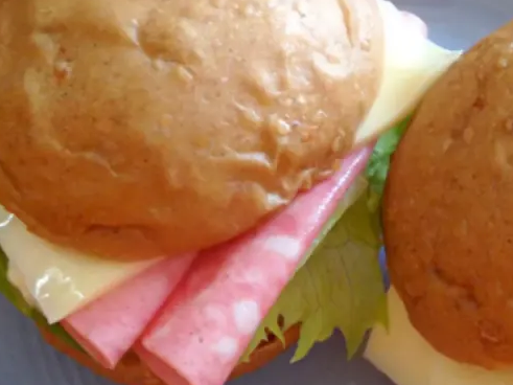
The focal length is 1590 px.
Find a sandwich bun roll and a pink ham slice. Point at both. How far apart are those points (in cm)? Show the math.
Sandwich bun roll: pixel (172, 77), depth ≈ 36.7 cm
Pink ham slice: pixel (236, 291), depth ≈ 37.8 cm
Offset across the image ≈ 5.3 cm
Depth offset = 37.8 − 36.7 = 1.1 cm
Total distance = √(offset across the image² + depth offset²) = √(5.3² + 1.1²) = 5.4 cm
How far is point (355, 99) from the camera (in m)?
0.390
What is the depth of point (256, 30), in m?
0.375
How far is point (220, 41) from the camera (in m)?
0.372
